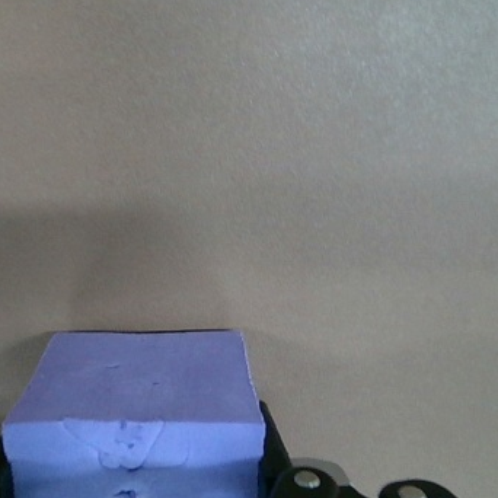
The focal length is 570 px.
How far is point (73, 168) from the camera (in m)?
0.174
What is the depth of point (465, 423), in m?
0.192
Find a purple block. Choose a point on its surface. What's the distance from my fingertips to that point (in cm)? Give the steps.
Where the fingertips would meet: pixel (143, 427), depth ≈ 16.4 cm
Purple block: pixel (134, 431), depth ≈ 11.9 cm
Forward = object depth - fingertip depth = 11.9 - 16.4 = -4.5 cm
Right of the fingertips ≈ 0.1 cm
Down from the fingertips ≈ -1.5 cm
Total distance = √(forward² + right² + down²) = √((-4.5)² + 0.1² + (-1.5)²) = 4.7 cm
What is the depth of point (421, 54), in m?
0.173
